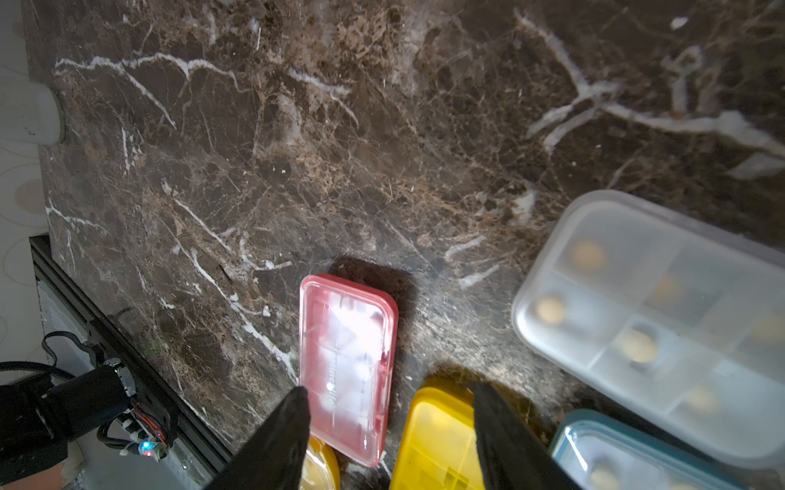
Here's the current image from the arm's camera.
Question: Is the blue pillbox located at (637, 453) sitting left or right of the fingertips?
Answer: right

Question: Horizontal alignment with the frosted white pillbox located at (658, 318) requires moving which way, left or right?
Answer: right

Question: Required end-effector translation to the yellow pillbox located at (438, 441), in mm?
Answer: right: 25 millimeters, down: 72 millimeters, forward: 28 millimeters

Question: In the image, to point at the frosted white pillbox located at (658, 318), up or down for the end effector?
Answer: up

Question: how far r the fingers from the red pillbox located at (346, 364)
(in mm)
Answer: 79 millimeters

Question: Moving forward 7.8 millimeters along where it's aimed, does the hand stay short of the frosted white pillbox located at (658, 318)? True or false?
Answer: true

Question: To center the gripper's aim on the blue pillbox located at (637, 453), which vertical direction in the camera picture?
Answer: down

